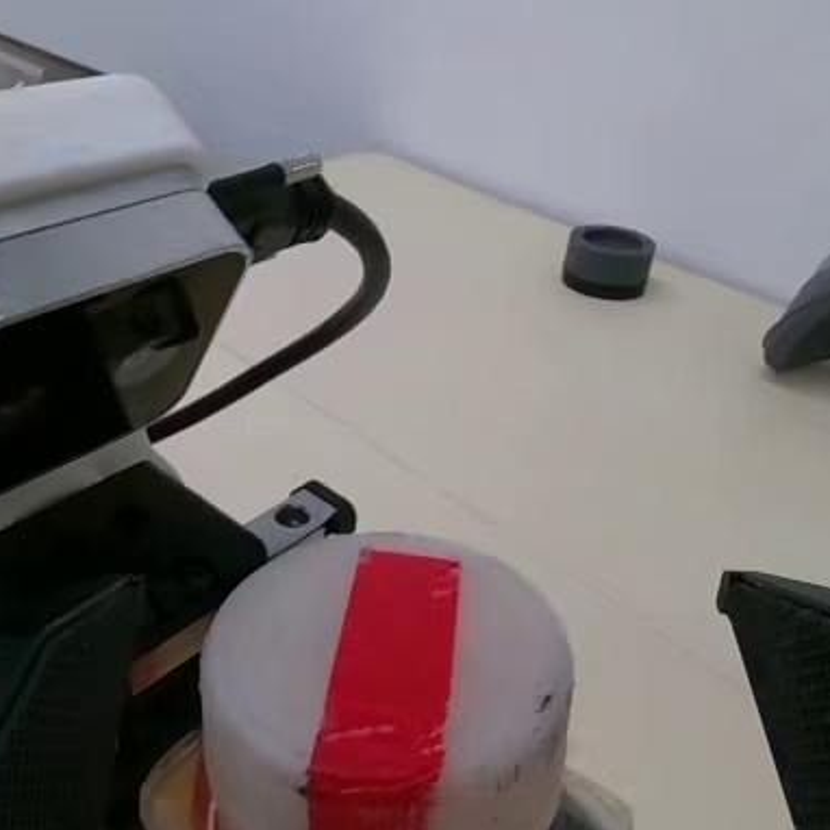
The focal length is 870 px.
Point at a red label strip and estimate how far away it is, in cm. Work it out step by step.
Pixel: (381, 744)
Edge pixels: (325, 703), (443, 726)
Size in pixels = sqrt((443 - 325)^2 + (726 - 703)^2) = 120 px
True size: about 1.3 cm
Distance = focal length * true size / size in pixels = 870 * 1.3 / 120 = 9.4 cm
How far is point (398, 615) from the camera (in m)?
0.11
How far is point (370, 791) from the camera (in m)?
0.09
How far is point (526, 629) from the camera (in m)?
0.10
